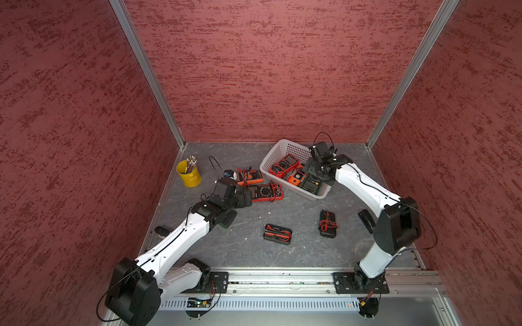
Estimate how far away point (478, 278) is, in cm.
63.0
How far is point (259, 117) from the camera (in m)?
1.12
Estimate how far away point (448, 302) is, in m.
0.73
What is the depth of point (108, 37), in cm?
69.6
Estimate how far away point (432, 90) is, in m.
0.81
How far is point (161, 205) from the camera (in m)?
1.01
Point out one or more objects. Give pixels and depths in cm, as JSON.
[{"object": "pens in cup", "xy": [191, 160], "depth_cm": 91.2}, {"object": "yellow metal pen cup", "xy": [192, 179], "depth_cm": 97.2}]
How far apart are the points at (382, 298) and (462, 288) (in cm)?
26.2
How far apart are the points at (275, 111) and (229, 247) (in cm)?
72.3
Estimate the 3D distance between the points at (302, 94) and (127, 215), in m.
0.95
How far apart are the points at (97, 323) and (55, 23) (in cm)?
91.8
